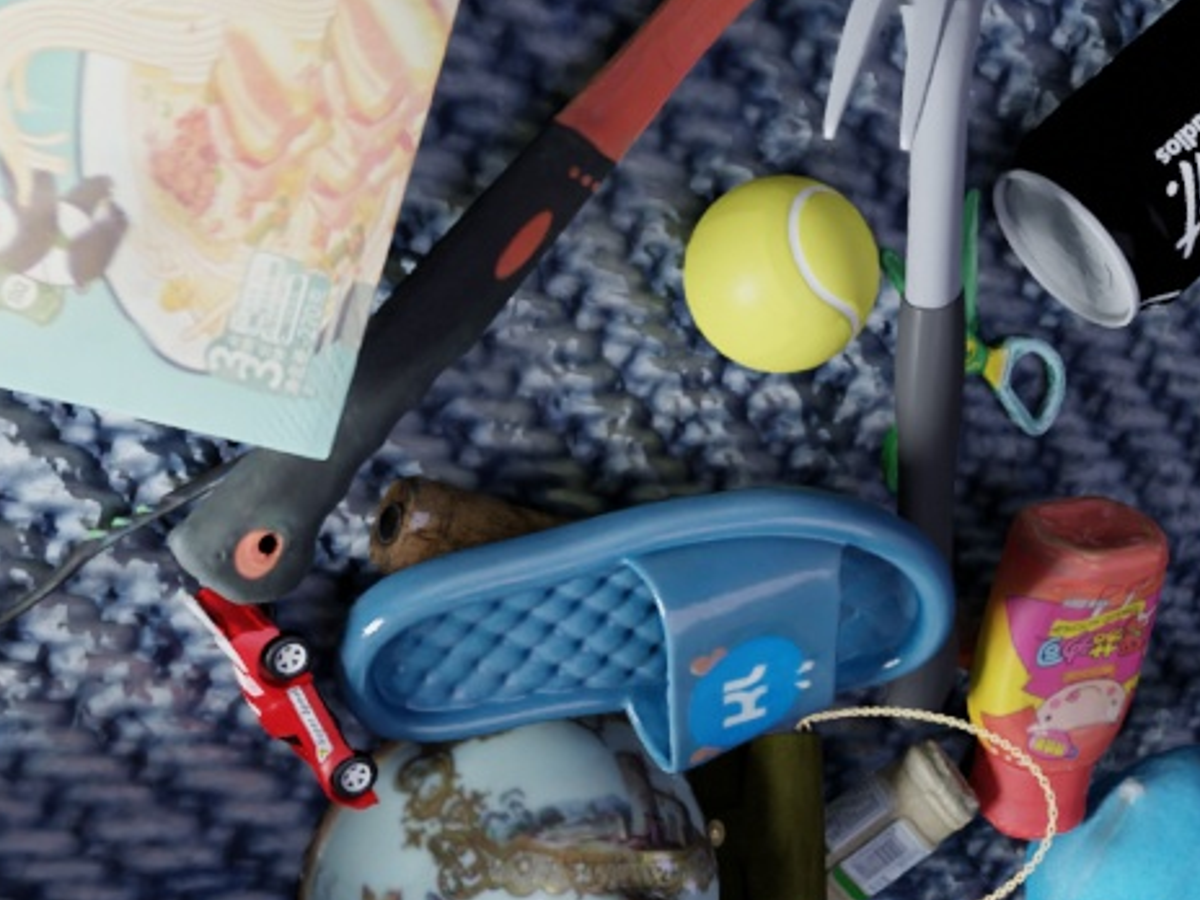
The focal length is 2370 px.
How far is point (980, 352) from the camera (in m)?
0.886
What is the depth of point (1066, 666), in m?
0.896
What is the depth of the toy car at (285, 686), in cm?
77.5
